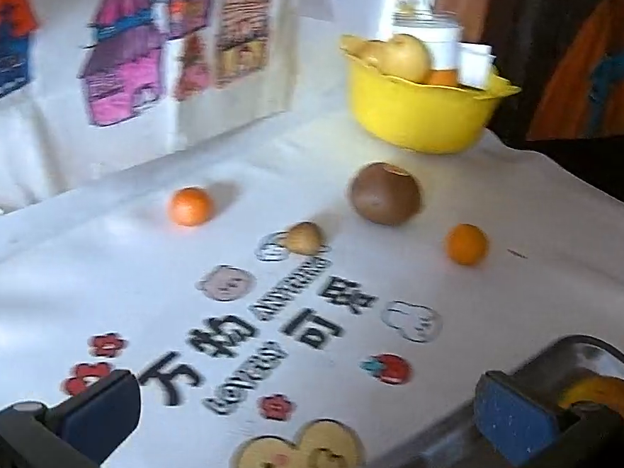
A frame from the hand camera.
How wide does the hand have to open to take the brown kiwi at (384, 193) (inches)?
2.6 in.
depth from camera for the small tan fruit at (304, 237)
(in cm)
39.9 cm.
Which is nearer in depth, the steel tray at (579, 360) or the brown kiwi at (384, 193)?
The steel tray.
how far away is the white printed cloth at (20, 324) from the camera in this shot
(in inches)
11.6 in.
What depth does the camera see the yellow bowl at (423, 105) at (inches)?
21.1 in.
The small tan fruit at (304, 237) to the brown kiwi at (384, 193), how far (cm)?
8.7 cm.
